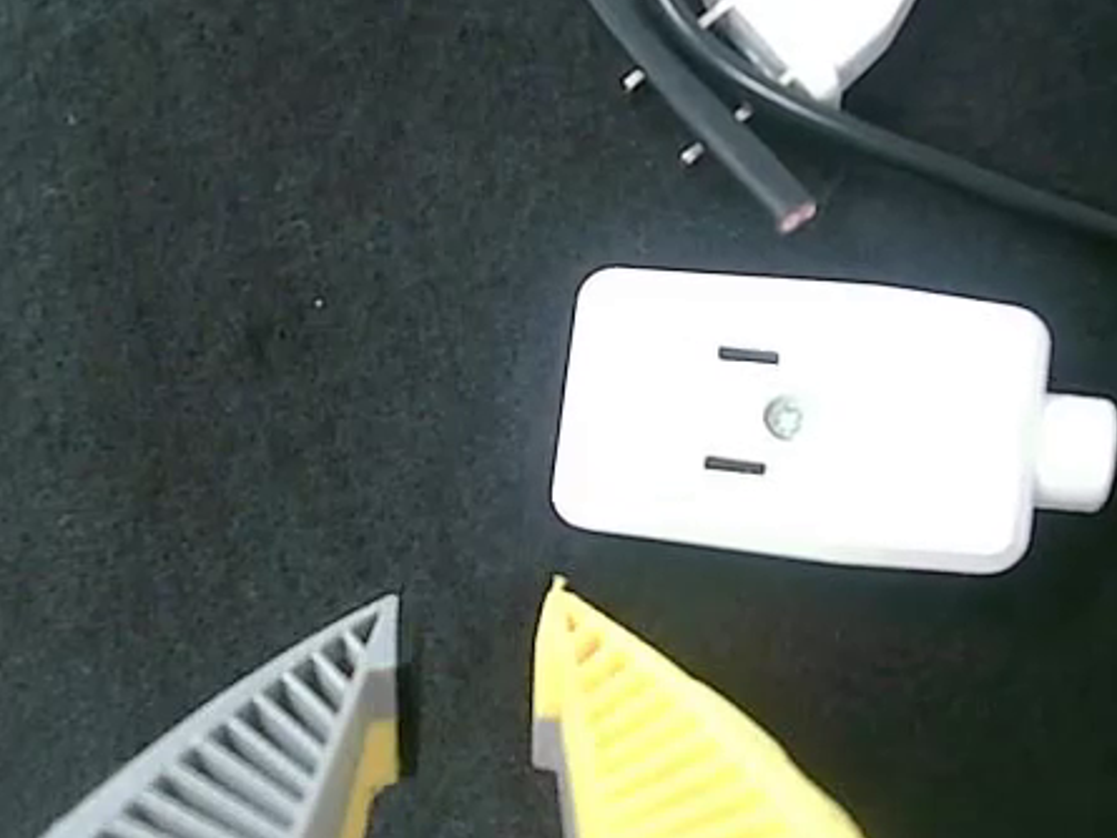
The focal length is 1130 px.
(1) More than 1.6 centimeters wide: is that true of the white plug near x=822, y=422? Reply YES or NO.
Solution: YES
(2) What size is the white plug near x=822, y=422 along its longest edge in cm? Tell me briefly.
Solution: Best guess, 5.6 centimeters.
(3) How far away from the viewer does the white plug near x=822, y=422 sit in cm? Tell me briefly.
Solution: 11.6 centimeters, roughly.
